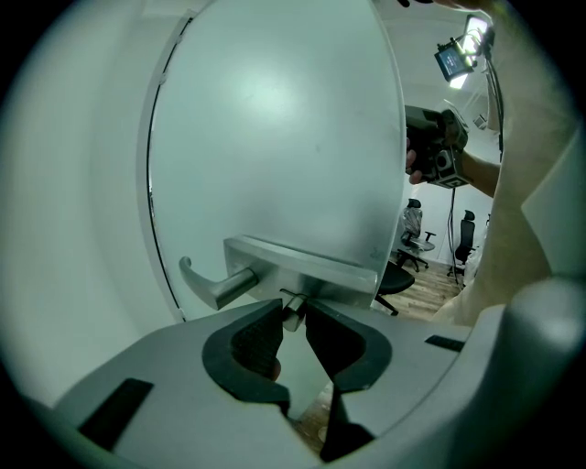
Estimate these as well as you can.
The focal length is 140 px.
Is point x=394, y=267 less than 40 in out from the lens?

No.

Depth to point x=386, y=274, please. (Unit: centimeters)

Approx. 108.8 cm.

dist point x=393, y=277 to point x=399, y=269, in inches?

Approx. 8.0 in.

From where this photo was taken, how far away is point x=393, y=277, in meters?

Approx. 1.047 m.

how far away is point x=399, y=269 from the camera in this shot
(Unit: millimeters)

Approx. 1158 mm.

